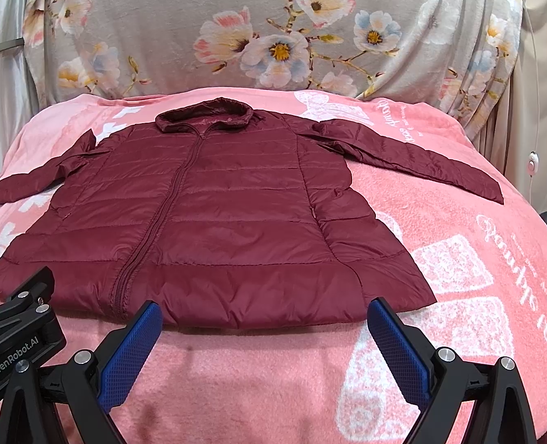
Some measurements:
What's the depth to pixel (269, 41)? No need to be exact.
It's 24 in away.
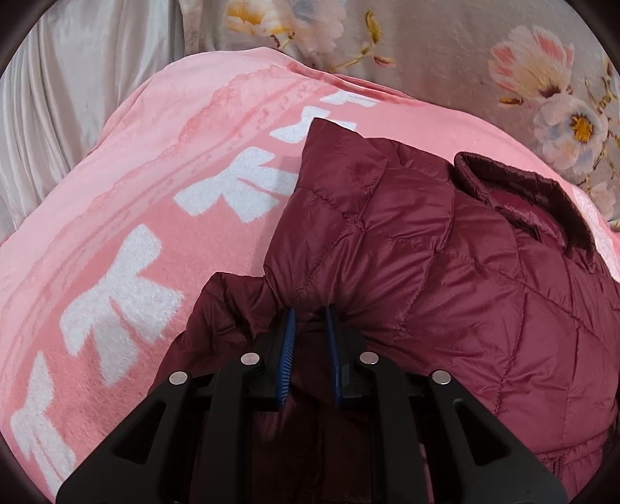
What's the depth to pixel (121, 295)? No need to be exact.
It's 5 in away.
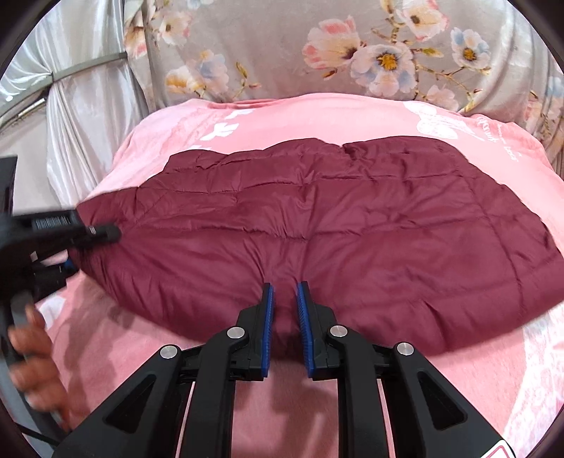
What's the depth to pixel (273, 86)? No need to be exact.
It's 24 in away.
